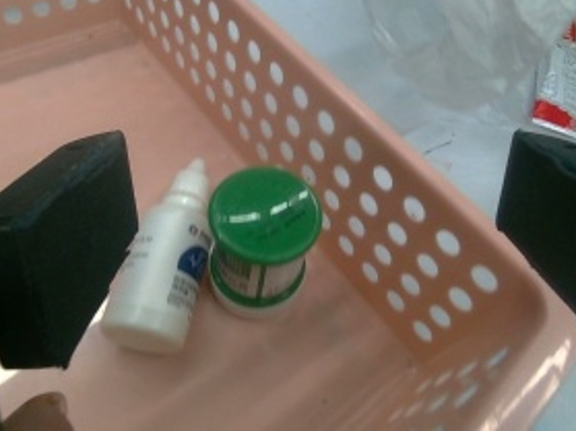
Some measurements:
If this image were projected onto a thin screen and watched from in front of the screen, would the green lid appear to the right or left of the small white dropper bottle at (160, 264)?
Right.
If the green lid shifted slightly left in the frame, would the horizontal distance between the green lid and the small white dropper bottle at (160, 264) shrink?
Yes.
